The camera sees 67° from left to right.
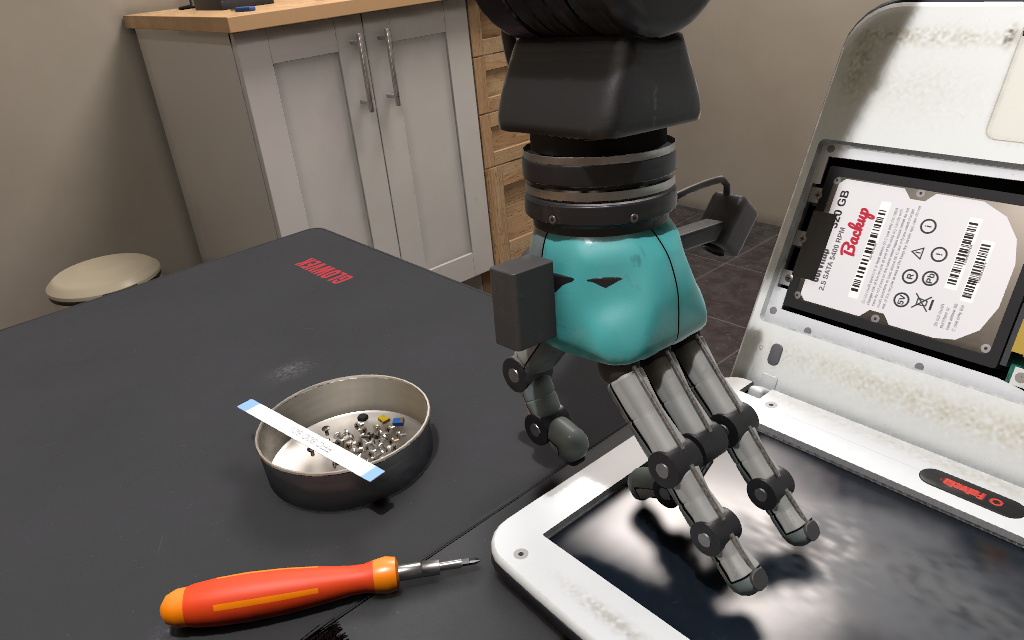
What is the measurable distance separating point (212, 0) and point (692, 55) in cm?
165.0

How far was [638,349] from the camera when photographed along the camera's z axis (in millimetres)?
283

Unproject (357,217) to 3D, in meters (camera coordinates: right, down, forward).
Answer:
(-0.371, -0.246, 1.840)

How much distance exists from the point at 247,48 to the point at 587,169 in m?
1.479

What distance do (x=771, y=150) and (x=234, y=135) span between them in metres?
1.756

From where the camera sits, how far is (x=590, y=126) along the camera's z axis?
0.258 m

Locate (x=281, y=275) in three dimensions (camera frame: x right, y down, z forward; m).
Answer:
(-0.194, -0.038, 0.646)

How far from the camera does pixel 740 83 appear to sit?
2.597m

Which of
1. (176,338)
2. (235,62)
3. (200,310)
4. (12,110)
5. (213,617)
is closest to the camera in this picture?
(213,617)

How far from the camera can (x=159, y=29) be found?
5.722 ft

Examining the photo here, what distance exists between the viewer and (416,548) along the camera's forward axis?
0.340 meters

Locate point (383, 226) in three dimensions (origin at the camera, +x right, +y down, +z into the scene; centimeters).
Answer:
(-31.6, -23.0, 188.8)

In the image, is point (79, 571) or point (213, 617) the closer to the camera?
point (213, 617)

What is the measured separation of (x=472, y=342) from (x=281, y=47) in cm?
131.2

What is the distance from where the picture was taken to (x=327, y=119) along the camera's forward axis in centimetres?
171.7

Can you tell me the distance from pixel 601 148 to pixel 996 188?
8.45 inches

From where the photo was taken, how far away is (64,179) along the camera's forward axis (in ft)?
6.255

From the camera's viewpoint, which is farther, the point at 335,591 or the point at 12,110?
the point at 12,110

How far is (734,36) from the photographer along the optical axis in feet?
8.370

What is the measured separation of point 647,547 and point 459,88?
175.6cm

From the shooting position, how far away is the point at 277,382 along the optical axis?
484 mm

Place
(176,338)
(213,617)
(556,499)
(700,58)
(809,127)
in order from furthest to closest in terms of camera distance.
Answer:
(700,58) → (809,127) → (176,338) → (556,499) → (213,617)

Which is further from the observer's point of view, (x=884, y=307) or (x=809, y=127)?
(x=809, y=127)
